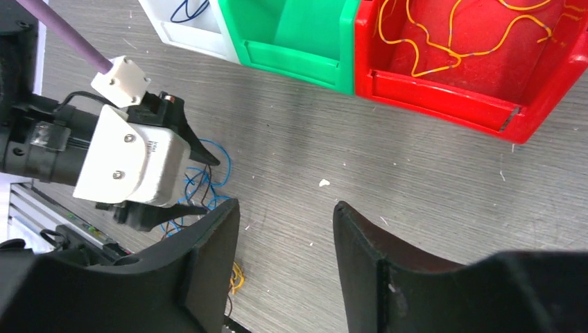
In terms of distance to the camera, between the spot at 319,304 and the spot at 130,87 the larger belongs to the spot at 319,304.
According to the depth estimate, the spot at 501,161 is 22.1 centimetres from the camera.
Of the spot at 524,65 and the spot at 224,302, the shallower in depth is the spot at 224,302.
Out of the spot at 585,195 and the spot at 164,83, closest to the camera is the spot at 585,195.
